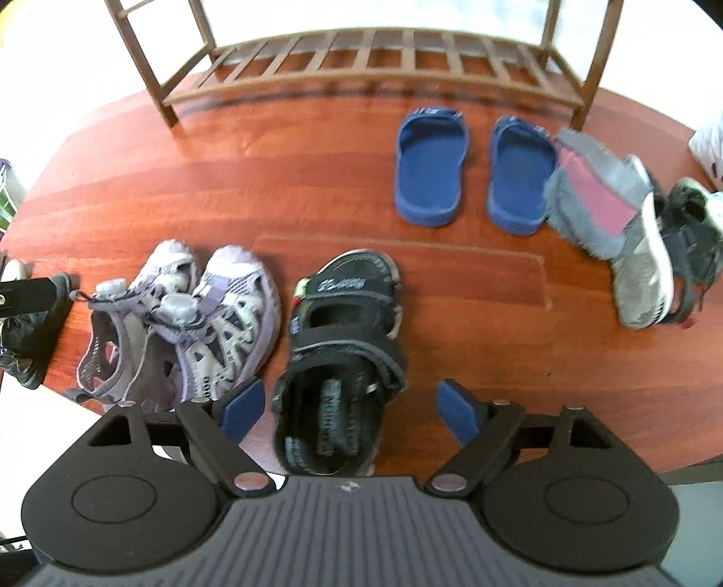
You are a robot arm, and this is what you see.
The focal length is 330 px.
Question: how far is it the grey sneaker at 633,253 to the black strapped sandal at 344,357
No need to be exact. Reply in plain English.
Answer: 287 mm or so.

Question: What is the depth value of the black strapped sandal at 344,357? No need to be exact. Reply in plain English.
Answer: It's roughly 186 mm from the lens.

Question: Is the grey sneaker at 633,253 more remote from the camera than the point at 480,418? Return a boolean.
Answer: True

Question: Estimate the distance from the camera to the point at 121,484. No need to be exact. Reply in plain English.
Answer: Looks like 45 mm.

